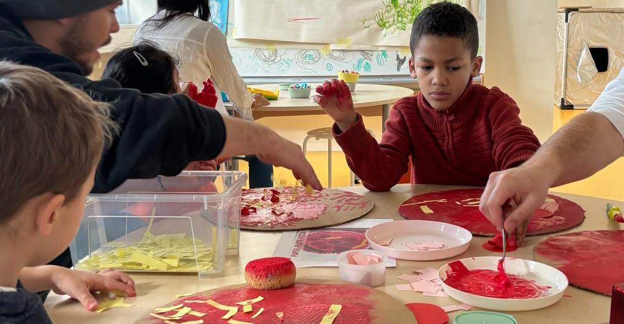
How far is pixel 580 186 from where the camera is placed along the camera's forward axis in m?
4.72

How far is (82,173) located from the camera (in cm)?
82

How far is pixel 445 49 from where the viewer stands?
2018 millimetres

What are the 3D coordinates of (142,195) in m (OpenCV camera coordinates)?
(-0.33, 0.07, 1.28)

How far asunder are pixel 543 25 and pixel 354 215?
418 centimetres

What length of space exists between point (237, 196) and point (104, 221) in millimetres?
269

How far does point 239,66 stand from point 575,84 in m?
4.45

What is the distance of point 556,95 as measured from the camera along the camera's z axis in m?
8.05

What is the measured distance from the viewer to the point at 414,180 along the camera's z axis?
2.15 metres

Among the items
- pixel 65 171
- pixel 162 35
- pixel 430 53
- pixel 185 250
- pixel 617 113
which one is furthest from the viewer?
pixel 162 35

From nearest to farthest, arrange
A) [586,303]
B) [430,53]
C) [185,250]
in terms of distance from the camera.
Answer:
[586,303] → [185,250] → [430,53]

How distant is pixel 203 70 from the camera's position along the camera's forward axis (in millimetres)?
3354

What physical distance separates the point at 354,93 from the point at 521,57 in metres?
1.99

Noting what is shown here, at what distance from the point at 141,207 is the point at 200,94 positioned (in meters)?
1.05

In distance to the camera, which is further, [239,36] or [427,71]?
[239,36]

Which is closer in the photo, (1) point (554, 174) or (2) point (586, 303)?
(2) point (586, 303)

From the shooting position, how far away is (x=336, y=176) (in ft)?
16.5

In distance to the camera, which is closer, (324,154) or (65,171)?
(65,171)

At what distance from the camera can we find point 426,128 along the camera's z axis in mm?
2122

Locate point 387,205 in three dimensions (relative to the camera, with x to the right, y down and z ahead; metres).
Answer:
(0.20, 0.11, 1.70)

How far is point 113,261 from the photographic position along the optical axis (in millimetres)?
1310

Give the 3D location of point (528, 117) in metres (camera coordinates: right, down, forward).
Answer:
(1.80, -0.37, 5.34)

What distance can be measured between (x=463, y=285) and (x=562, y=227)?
0.44 meters
